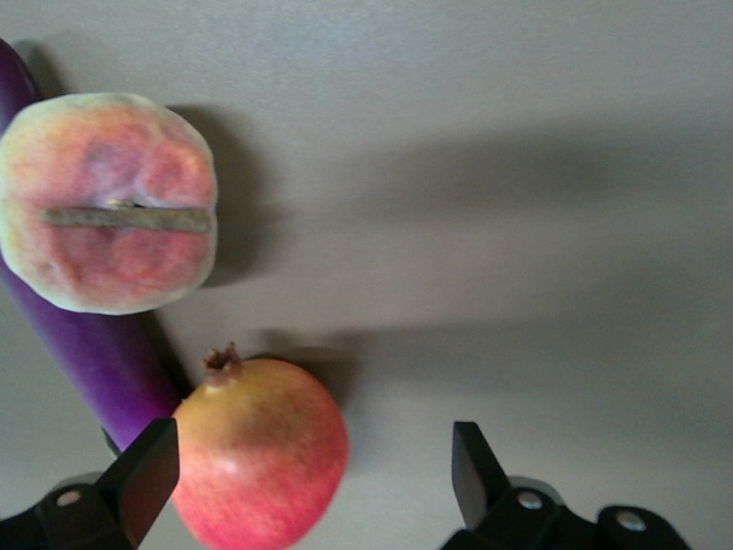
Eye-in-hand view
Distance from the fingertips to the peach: 10.6 cm.
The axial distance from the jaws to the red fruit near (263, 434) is 0.7 cm.
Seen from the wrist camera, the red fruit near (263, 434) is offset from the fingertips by 2.1 cm left.
